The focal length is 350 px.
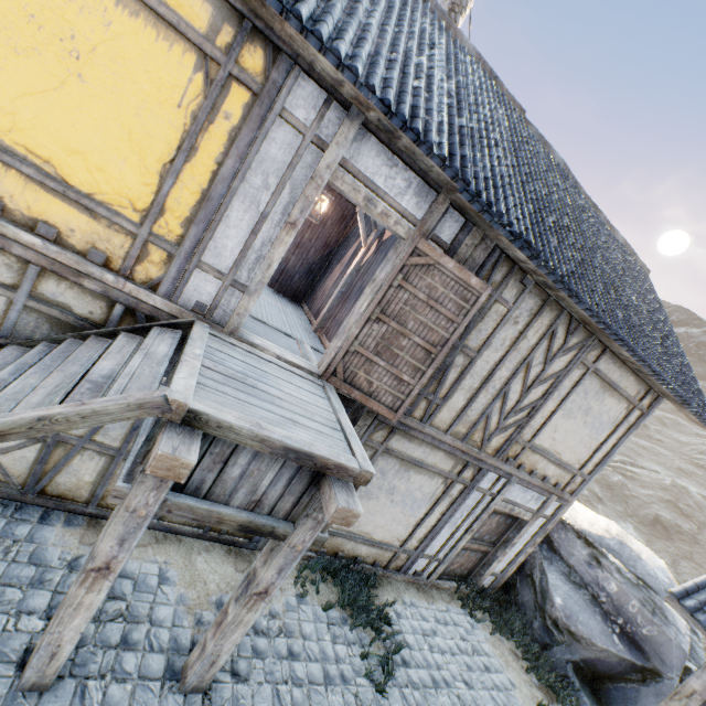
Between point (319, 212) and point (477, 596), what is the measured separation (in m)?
8.65

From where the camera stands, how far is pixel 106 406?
7.57ft

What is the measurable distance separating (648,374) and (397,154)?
5609 millimetres

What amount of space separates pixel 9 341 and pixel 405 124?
4438 mm

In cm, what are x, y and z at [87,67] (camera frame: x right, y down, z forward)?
(-229, -246, 304)

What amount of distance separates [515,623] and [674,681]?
8.71ft

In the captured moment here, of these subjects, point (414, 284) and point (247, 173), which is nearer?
point (247, 173)

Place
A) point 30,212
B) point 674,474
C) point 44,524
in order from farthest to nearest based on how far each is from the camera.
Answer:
point 674,474 > point 44,524 > point 30,212

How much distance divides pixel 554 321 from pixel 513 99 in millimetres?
4619

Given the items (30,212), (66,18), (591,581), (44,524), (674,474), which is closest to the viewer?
(66,18)

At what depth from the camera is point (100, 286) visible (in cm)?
362

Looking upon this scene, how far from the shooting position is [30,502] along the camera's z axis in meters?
4.28

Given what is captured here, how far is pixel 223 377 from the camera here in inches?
125

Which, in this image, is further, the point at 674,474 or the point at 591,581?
the point at 674,474

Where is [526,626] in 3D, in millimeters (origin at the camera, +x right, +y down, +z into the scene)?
(3782, 5943, 7684)

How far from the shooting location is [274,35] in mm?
3271

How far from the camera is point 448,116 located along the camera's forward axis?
4.25 m

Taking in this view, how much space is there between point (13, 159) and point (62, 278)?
1.05 meters

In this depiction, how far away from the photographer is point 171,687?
359cm

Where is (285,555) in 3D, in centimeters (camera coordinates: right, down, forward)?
(-62, 186, 325)

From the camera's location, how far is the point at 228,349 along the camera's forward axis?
12.6 ft

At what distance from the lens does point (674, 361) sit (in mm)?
7051

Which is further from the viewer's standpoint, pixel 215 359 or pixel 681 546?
pixel 681 546
